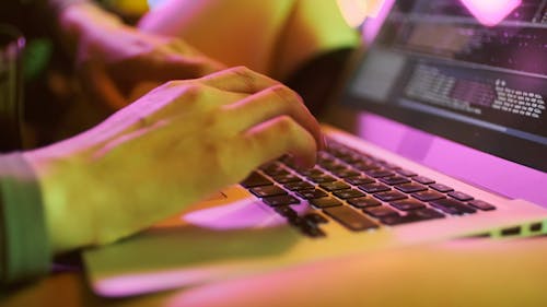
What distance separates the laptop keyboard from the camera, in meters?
0.459
